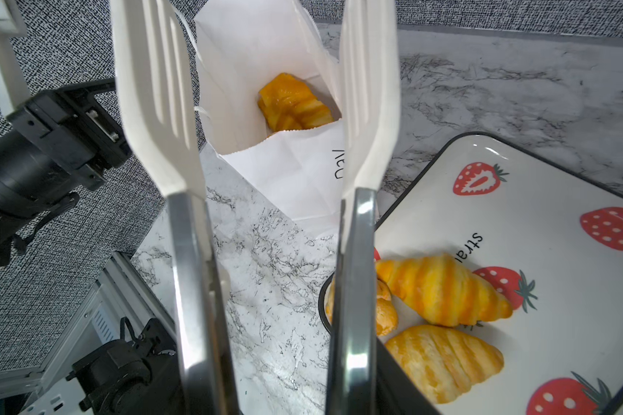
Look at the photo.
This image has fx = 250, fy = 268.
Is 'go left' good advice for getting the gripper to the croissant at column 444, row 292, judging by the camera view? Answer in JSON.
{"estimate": "no"}
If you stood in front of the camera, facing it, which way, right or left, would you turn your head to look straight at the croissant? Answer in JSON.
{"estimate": "left"}
